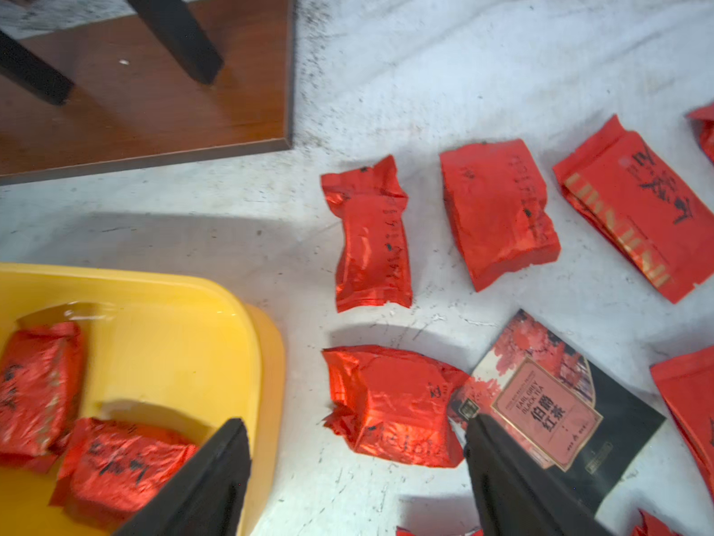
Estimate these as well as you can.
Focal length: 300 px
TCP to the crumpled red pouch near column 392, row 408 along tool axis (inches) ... 2.4
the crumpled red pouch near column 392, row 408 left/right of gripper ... right
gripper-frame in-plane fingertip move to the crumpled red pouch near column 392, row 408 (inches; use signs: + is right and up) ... 0.8, -2.6
